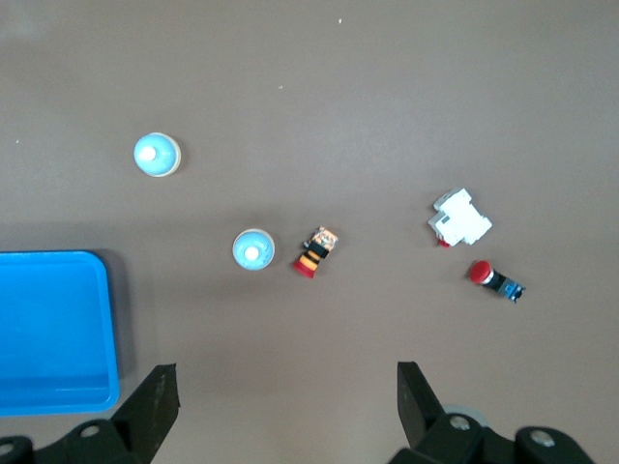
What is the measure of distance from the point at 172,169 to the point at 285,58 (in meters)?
0.235

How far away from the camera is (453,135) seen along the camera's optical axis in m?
0.570

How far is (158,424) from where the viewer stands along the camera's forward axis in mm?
131

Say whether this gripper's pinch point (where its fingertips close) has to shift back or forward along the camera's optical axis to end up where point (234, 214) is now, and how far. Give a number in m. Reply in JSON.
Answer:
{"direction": "forward", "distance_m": 0.419}

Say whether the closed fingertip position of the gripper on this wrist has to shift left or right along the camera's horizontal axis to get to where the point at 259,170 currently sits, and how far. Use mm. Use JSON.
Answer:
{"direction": "left", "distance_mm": 69}

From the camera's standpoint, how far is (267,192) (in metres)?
0.579

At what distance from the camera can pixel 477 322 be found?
0.615m

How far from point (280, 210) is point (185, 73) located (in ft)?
0.809

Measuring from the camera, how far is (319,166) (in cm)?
57.5

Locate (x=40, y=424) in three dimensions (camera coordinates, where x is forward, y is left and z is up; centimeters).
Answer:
(63.3, 46.3, -32.7)

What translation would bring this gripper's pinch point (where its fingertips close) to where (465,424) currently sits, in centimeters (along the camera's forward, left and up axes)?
(-6.2, -5.3, 0.7)

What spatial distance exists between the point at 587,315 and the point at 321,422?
0.481 m

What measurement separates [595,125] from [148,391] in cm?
69.9

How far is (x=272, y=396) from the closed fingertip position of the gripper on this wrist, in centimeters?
51.7

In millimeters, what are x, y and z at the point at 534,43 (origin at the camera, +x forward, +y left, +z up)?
(551, -331, 284)

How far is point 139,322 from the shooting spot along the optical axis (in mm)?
606

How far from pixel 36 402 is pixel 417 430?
713 millimetres

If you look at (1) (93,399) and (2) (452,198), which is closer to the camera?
(2) (452,198)

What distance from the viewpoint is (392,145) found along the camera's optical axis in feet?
1.874

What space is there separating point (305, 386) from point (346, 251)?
0.787 feet

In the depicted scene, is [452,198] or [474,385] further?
[474,385]

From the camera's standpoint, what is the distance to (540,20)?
1.794 feet

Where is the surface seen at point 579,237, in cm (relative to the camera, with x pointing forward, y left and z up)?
(59.6, -43.1, -0.6)

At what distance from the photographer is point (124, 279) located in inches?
23.44

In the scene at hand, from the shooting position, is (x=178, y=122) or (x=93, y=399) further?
(x=93, y=399)
